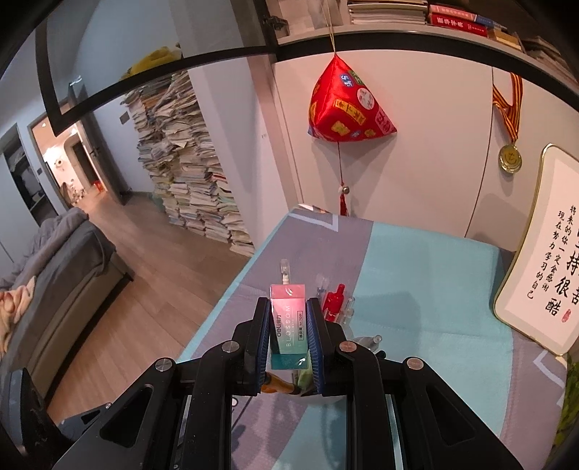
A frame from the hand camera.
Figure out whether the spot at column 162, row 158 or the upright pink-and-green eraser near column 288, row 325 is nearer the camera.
the upright pink-and-green eraser near column 288, row 325
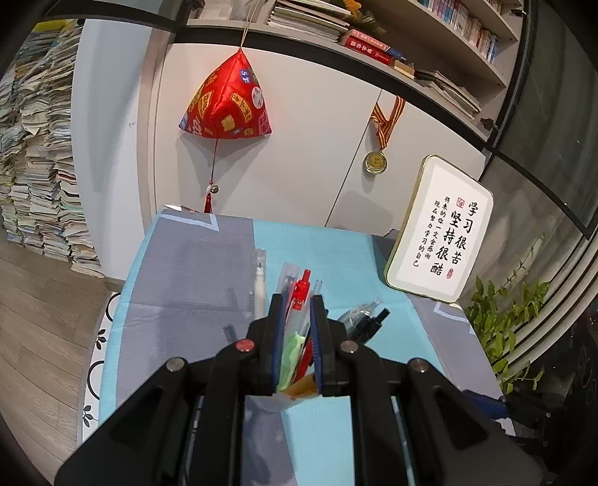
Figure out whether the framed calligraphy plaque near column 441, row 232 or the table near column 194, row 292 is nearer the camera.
the table
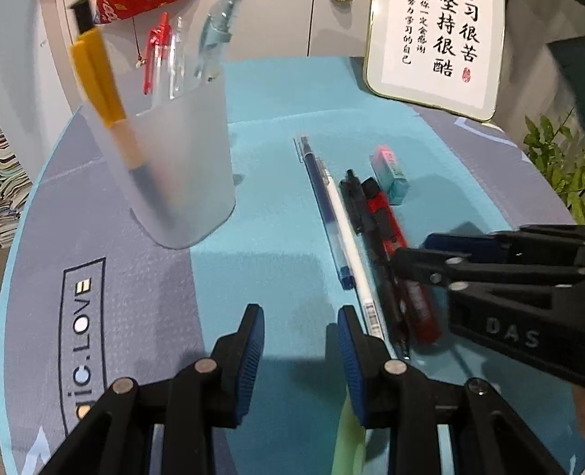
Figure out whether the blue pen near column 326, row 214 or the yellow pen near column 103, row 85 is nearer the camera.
the yellow pen
